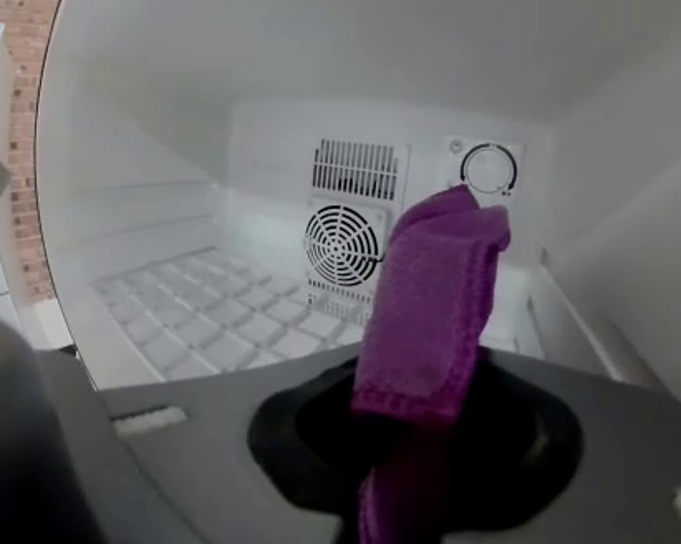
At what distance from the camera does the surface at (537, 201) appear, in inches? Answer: 5.4 in.
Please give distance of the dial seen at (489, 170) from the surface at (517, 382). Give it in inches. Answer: 6.0 in.
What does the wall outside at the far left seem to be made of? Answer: It seems to be made of brick.
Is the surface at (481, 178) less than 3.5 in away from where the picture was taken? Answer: No.
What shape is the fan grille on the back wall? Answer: Round
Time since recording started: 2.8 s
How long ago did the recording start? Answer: The recording started 2.8 seconds ago.
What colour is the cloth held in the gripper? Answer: Purple or magenta
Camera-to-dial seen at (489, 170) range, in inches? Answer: 5.9 in.
